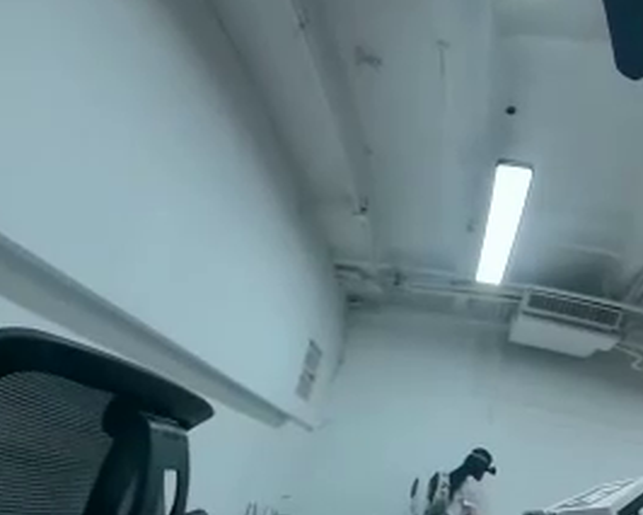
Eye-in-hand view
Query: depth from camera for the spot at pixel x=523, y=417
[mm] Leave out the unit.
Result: 3223
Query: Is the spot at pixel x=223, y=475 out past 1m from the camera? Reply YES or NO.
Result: YES.
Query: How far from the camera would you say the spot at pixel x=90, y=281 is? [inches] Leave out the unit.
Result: 48.6
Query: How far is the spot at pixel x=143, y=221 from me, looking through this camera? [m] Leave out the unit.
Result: 1.500
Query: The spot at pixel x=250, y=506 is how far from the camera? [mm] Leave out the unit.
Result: 2465
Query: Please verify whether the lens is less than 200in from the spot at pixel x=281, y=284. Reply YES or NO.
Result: YES.
